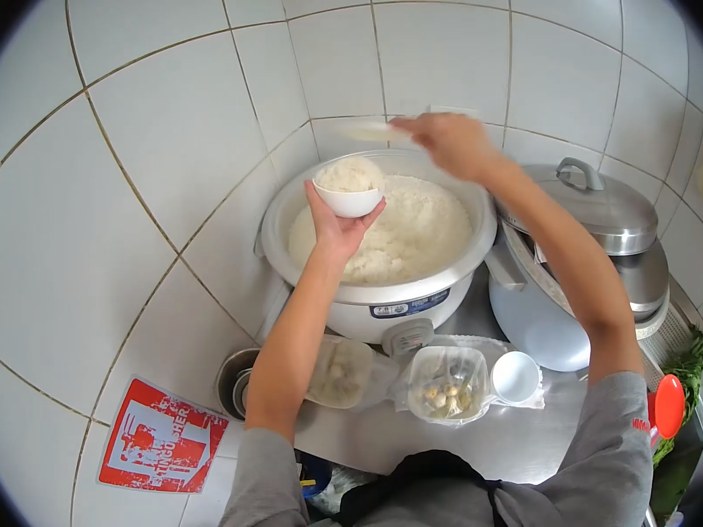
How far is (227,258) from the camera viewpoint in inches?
19.22

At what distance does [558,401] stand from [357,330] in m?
0.489

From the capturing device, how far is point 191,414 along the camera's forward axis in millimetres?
398

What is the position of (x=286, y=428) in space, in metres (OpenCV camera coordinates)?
(-0.072, 0.183, 0.254)

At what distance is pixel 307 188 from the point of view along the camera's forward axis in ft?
1.235

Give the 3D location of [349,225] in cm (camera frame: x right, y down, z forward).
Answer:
(-0.3, -5.7, 40.1)

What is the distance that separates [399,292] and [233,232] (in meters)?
0.339

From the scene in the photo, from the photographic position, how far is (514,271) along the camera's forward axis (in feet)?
1.343

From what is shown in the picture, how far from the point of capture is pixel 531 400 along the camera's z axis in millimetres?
432

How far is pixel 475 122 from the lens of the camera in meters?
0.232

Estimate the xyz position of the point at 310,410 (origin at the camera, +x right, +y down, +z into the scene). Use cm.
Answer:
(-9.4, 33.7, 55.1)

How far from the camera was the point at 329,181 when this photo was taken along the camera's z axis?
355 mm

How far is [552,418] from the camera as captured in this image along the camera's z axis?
0.384 meters

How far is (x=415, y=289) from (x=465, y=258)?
9.4 centimetres

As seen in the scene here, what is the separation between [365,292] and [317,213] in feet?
0.439

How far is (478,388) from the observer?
0.445 m
